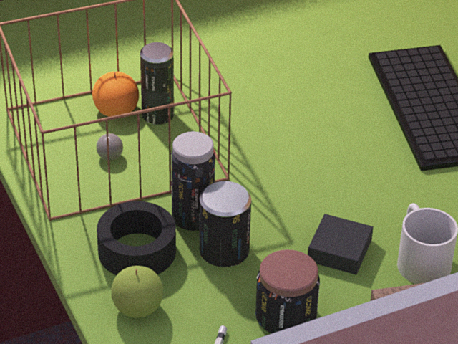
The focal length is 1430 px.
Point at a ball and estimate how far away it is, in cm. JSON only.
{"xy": [114, 147], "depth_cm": 223.6}
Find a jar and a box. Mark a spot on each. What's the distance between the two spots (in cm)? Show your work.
Jar: pixel (190, 176), depth ≈ 206.8 cm
Box: pixel (340, 244), depth ≈ 209.0 cm
Difference across the image ≈ 23.9 cm
Depth difference = 209.0 − 206.8 = 2.2 cm
Distance = √(difference across the image² + depth difference²) = √(23.9² + 2.2²) = 24.0 cm
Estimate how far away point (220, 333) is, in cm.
198.0
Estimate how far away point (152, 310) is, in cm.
199.0
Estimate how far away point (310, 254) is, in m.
2.09
